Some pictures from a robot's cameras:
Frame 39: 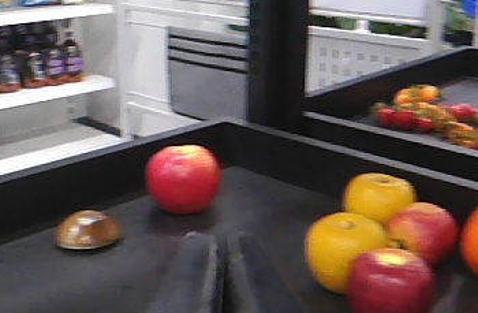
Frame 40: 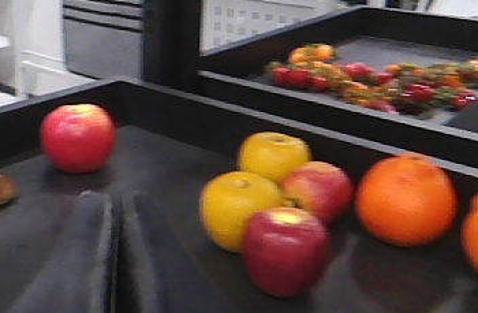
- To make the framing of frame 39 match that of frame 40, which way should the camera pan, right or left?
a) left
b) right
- b)
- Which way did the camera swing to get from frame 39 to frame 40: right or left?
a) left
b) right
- b)
